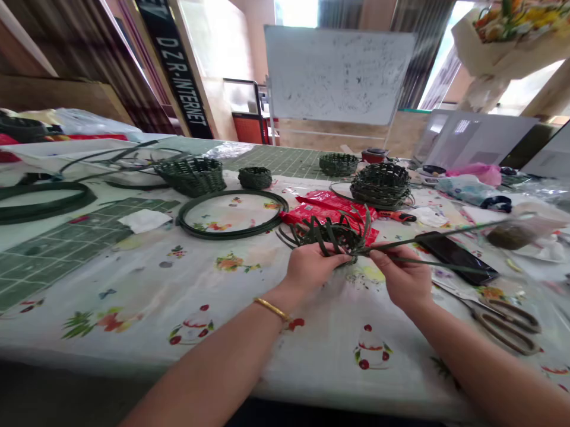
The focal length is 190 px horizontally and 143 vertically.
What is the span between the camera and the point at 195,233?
1.583 feet

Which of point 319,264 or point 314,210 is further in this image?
point 314,210

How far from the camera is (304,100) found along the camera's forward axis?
1.79 metres

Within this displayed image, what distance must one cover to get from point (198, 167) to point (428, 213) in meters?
0.76

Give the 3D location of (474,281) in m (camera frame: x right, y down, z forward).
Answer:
(0.368, 0.179, 0.290)

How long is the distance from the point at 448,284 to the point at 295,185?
57.8 cm

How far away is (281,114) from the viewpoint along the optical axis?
1.94 meters

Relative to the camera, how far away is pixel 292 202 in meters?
0.59

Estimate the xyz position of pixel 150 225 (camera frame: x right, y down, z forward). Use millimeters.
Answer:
(-296, 38, 502)

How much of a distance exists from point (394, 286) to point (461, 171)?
93.7cm

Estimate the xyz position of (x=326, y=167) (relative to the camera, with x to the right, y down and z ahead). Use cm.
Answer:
(17.4, -24.9, 74.1)

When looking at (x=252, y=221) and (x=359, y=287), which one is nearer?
(x=359, y=287)

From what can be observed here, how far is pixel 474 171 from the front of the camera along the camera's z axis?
66.5 centimetres

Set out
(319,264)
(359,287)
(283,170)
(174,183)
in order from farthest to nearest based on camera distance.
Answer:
(283,170)
(174,183)
(359,287)
(319,264)

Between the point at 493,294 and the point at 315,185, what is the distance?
0.61 m

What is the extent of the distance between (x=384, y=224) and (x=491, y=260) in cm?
25.8

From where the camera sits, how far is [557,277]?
27.0 centimetres

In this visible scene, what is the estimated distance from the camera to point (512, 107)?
59.53 inches

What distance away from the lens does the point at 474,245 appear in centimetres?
37.0

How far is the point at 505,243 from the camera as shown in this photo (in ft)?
1.14

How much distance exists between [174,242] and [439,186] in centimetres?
88.6

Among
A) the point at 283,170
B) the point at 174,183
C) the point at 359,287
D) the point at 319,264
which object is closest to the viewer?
the point at 319,264
